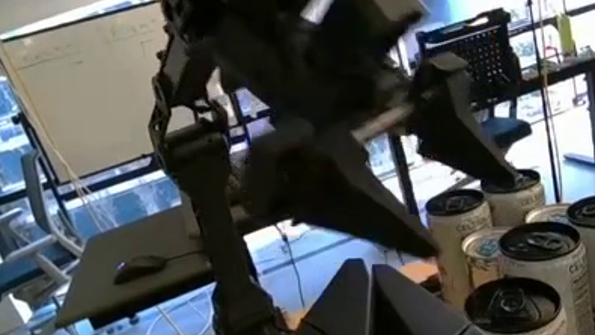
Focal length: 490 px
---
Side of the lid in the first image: right.
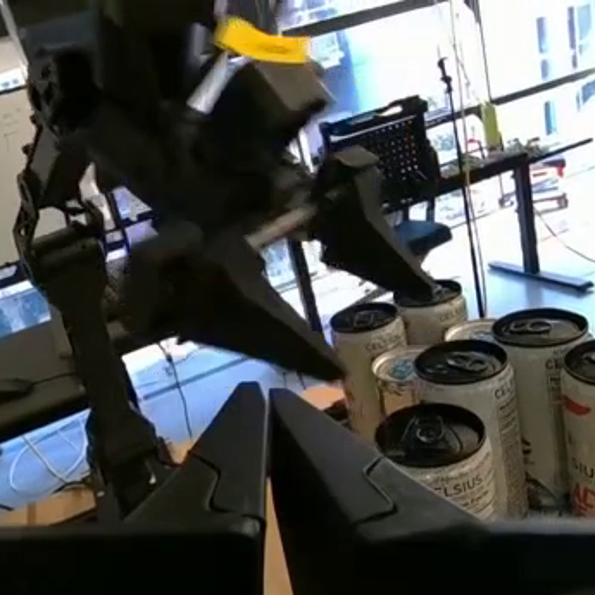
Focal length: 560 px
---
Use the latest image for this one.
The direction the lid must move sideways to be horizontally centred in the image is left.
